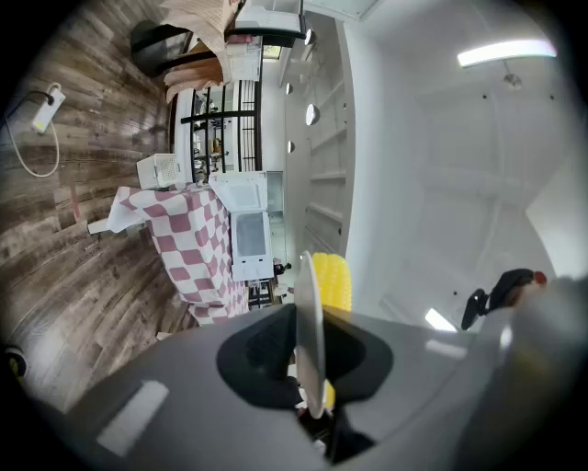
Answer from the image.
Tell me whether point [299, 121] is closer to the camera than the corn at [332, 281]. nope
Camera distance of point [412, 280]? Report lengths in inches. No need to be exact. roughly 86in
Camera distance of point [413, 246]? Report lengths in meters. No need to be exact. roughly 2.18m
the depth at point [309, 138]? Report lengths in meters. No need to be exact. roughly 4.84m
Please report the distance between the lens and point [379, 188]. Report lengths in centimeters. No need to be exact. roughly 178cm
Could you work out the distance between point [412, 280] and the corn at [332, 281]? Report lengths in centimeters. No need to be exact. roughly 316cm
